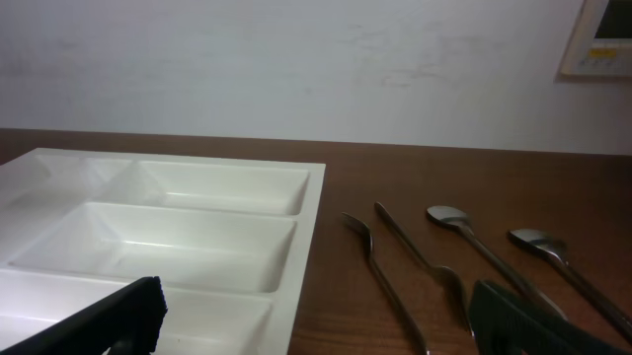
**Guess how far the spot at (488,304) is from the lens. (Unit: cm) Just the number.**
8.4

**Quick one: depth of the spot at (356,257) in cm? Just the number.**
34.7

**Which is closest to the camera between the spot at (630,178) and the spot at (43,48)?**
spot at (630,178)

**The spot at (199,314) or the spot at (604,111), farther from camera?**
spot at (604,111)

